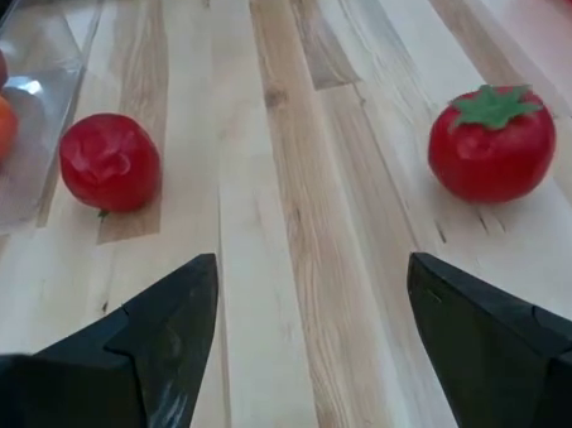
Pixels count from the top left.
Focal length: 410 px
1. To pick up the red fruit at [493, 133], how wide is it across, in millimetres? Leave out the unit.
66
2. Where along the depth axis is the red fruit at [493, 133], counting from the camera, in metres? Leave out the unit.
0.222
